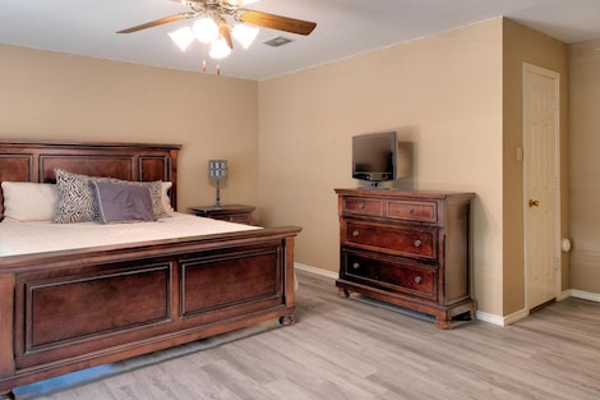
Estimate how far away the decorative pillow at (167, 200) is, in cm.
494.9
